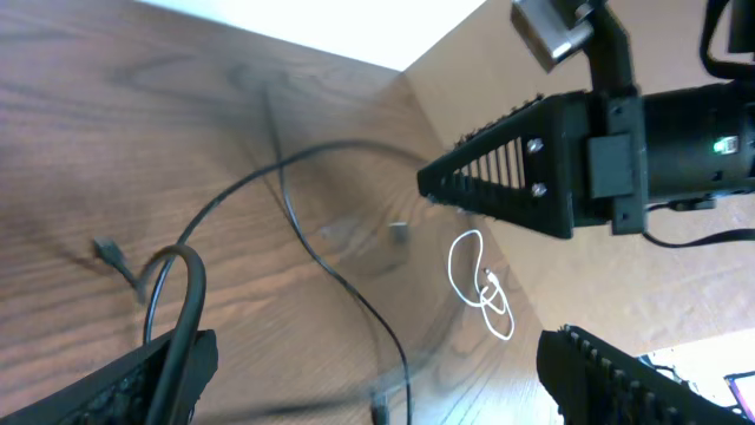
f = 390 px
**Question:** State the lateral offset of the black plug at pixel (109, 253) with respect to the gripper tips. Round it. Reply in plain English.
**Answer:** I'd say 20 cm to the left.

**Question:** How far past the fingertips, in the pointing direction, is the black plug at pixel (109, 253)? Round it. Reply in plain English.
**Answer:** 17 cm.

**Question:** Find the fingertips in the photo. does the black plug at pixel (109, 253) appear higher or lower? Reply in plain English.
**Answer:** The black plug at pixel (109, 253) is higher in the photo.

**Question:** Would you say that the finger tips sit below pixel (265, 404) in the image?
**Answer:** No.

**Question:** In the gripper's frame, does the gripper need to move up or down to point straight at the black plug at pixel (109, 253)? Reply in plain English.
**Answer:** Move down.

